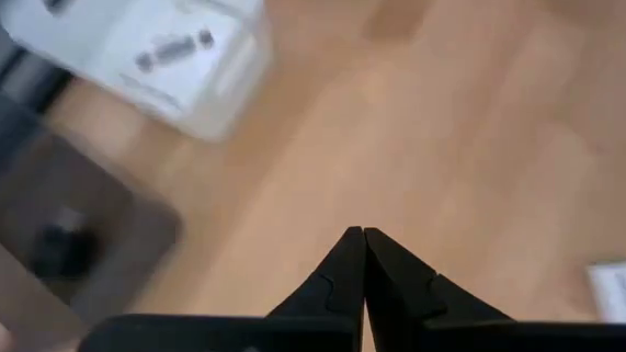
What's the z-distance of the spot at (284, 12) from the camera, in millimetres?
Approx. 365 millimetres.

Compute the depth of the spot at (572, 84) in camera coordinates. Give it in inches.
Approx. 12.2 inches.

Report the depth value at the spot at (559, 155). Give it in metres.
Approx. 0.295 metres.

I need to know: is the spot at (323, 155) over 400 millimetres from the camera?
No.

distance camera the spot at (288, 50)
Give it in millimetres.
Approx. 353 millimetres.

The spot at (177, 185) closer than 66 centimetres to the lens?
Yes.

